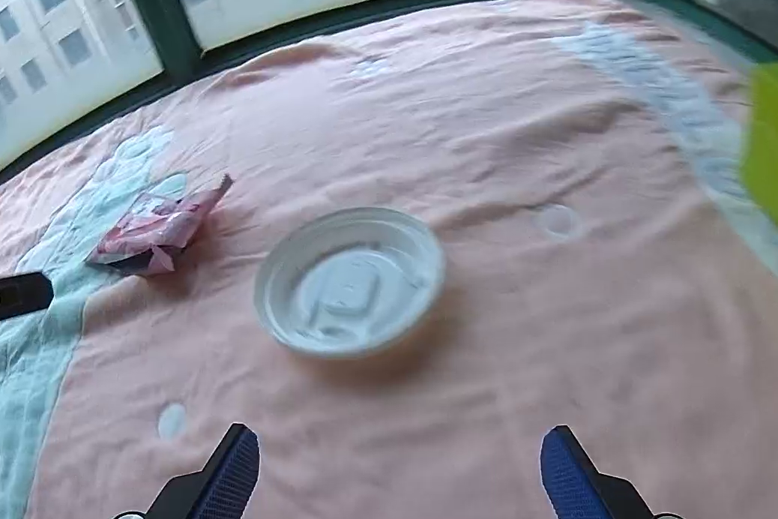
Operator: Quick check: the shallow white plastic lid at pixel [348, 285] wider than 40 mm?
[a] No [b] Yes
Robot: b
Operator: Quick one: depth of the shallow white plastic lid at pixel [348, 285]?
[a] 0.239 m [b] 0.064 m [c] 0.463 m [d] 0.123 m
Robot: a
